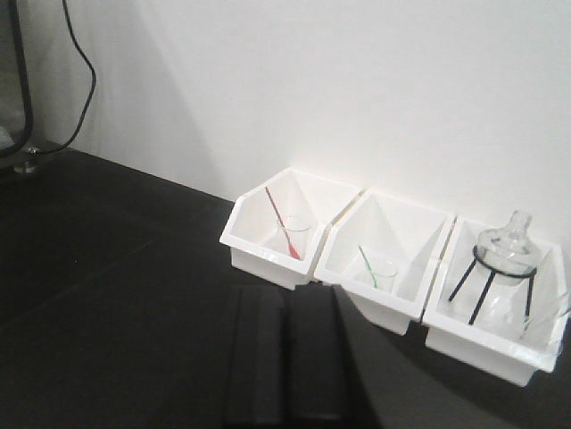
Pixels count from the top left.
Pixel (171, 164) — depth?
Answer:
97 centimetres
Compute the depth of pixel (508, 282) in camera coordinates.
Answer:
57 centimetres
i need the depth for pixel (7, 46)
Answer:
81 centimetres
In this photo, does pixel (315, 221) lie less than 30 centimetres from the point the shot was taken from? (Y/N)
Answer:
N
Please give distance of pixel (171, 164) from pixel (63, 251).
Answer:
33 centimetres
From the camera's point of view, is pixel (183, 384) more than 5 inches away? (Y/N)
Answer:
N
